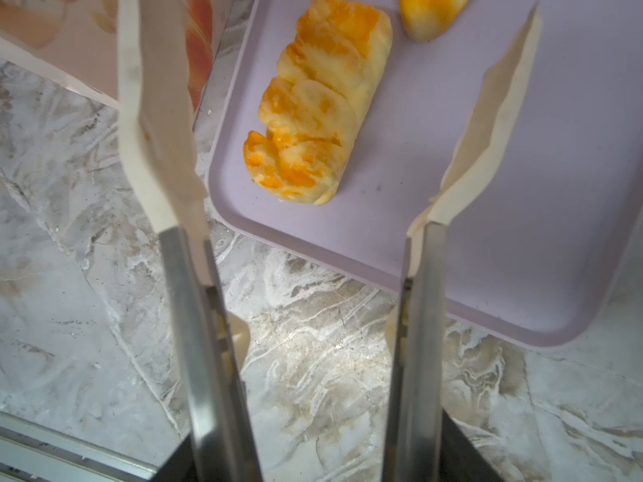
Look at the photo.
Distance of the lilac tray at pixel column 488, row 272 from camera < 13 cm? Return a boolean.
false
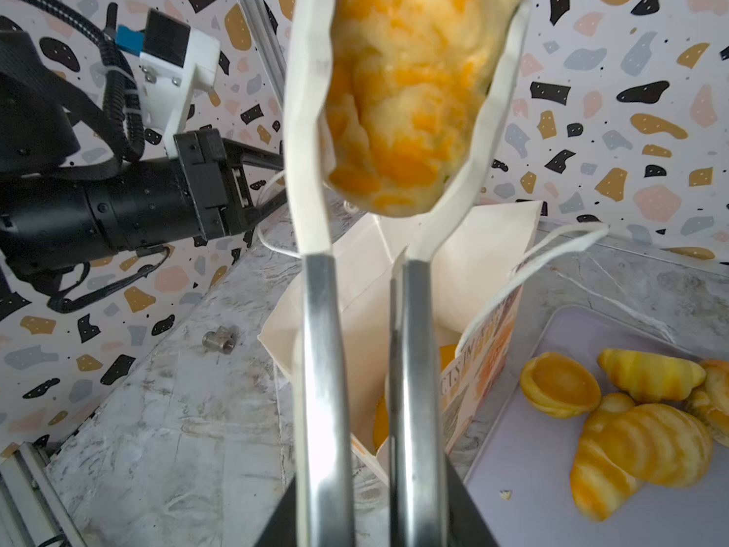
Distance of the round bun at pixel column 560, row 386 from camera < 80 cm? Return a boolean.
true
